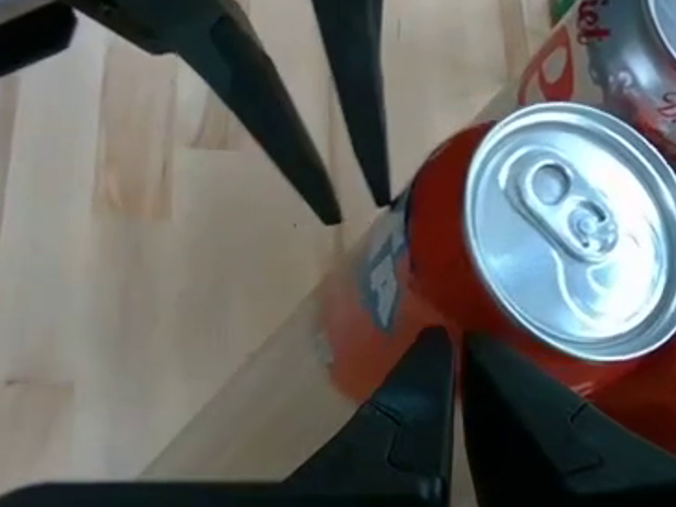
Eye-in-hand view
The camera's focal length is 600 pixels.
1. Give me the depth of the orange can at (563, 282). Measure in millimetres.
The depth is 110 millimetres.
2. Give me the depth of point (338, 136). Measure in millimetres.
The depth is 412 millimetres.
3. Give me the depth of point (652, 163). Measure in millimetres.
The depth is 125 millimetres.
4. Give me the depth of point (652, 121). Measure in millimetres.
The depth is 144 millimetres.
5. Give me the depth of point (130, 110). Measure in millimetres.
The depth is 388 millimetres.
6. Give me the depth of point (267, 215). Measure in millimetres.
The depth is 386 millimetres.
